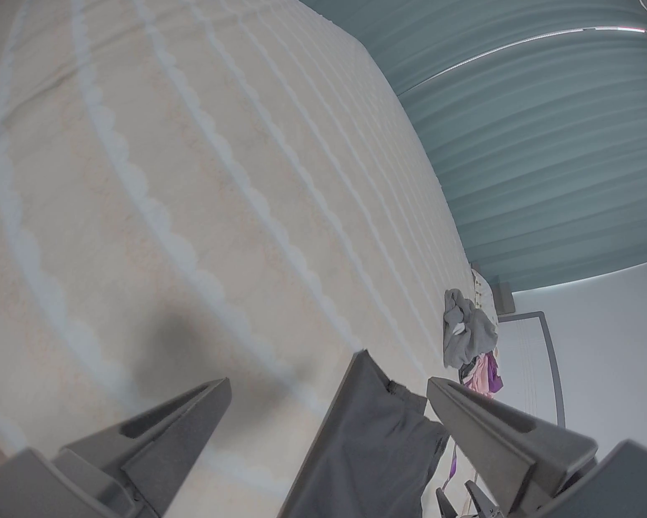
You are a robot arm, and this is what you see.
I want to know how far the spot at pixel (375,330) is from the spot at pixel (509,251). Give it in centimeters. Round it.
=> 171
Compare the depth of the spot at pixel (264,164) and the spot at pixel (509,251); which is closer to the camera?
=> spot at pixel (264,164)
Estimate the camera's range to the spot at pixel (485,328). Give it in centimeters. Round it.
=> 46
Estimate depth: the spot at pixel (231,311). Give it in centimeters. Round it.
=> 14
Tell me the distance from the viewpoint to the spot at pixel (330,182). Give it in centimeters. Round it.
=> 26
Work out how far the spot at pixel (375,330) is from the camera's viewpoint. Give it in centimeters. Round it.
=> 26
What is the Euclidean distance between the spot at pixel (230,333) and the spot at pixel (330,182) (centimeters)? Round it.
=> 21
